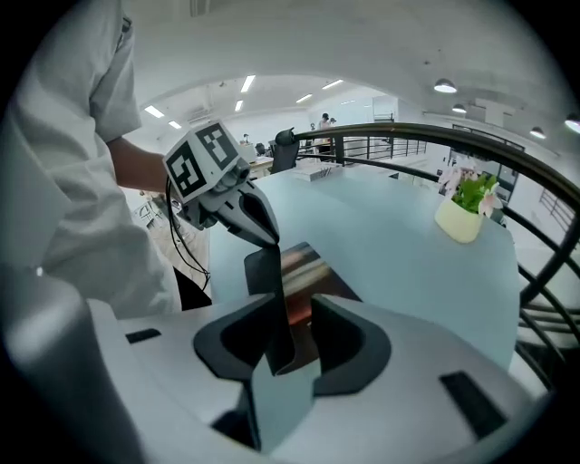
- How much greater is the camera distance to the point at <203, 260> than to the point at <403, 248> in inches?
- Roughly 56.0 inches farther from the camera.
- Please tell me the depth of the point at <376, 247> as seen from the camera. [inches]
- About 10.0 inches from the camera.
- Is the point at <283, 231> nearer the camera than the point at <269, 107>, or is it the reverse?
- The point at <283, 231> is closer.
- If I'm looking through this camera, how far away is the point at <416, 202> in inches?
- About 14.0 inches.
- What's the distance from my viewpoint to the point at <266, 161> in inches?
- 66.0 inches.
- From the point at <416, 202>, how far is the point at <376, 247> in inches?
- The distance is about 11.0 inches.
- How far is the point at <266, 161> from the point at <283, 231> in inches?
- Just about 64.0 inches.
